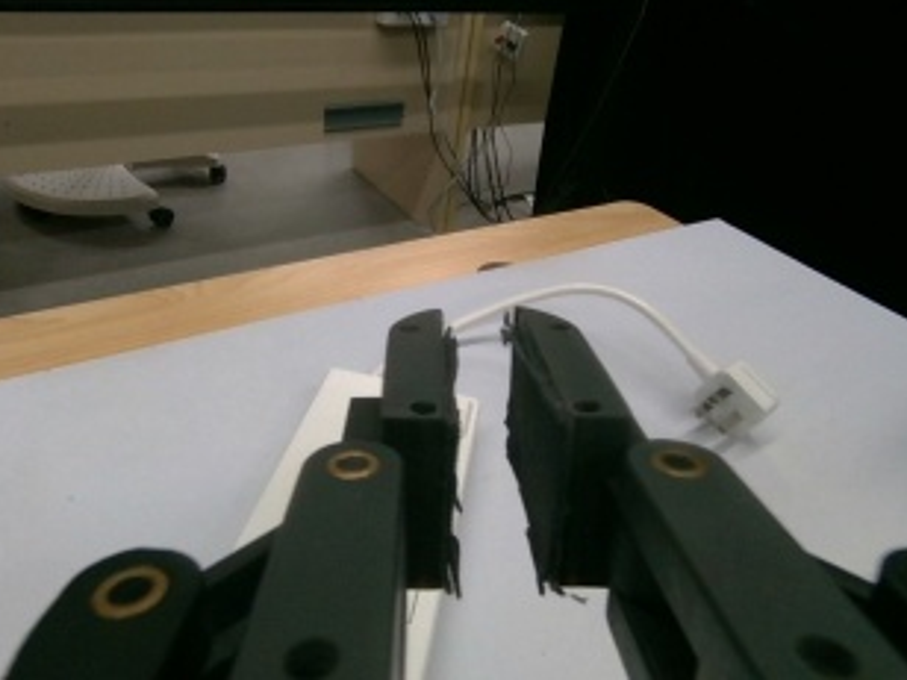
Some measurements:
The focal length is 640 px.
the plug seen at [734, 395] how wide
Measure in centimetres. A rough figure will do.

It measures about 3 centimetres.

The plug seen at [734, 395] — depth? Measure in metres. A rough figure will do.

0.36 metres from the camera.

